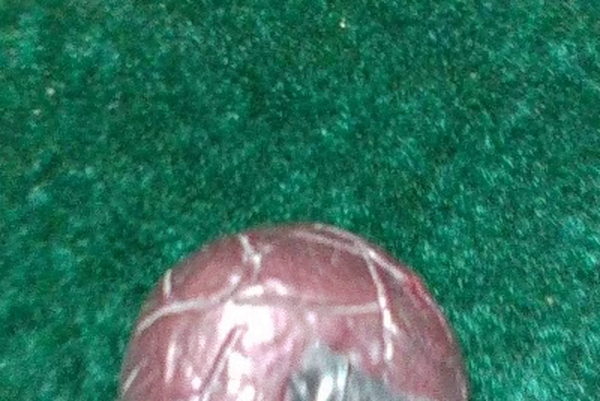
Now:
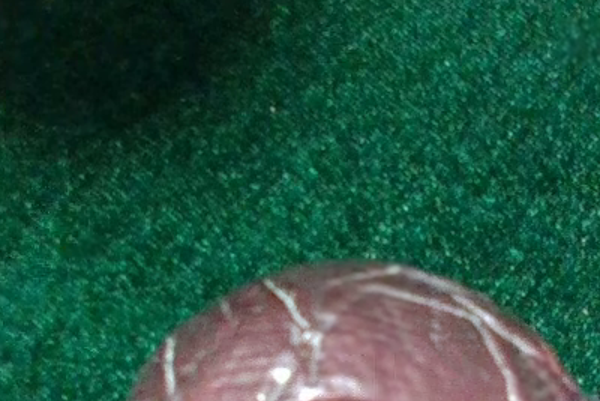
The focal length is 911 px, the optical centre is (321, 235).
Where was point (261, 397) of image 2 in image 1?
moved
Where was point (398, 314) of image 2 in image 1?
moved
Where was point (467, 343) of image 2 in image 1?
moved
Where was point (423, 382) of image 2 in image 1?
moved
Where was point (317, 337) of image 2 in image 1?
moved
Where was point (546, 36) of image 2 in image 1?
out of view
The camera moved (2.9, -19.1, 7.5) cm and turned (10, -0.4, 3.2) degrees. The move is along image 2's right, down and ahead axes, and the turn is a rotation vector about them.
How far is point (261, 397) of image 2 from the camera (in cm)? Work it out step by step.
Match in image 1: it moved, so can't triangulate
Depth by eye ≈ 8.4 cm
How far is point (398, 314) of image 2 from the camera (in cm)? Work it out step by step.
Match in image 1: it moved, so can't triangulate
Depth by eye ≈ 9.0 cm
